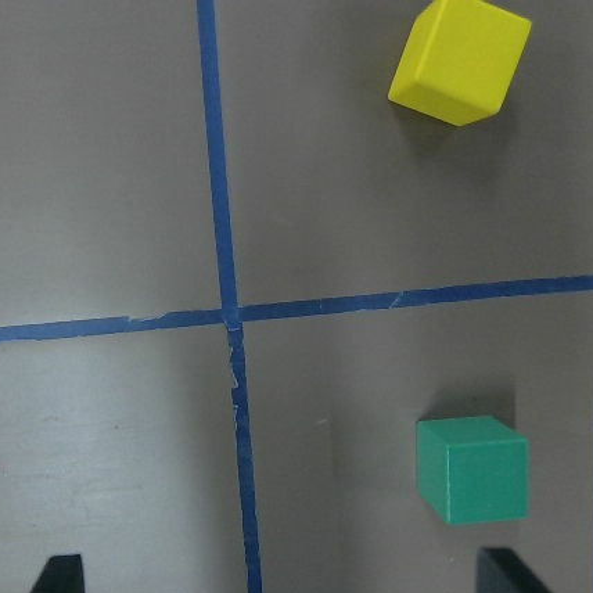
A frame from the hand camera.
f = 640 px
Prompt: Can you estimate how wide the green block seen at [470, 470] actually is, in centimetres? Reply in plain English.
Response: Just about 6.7 cm.

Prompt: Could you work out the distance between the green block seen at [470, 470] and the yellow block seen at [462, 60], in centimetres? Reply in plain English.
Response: It comes to 22.3 cm.

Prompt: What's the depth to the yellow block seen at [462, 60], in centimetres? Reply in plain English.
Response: The yellow block seen at [462, 60] sits about 33.1 cm away.

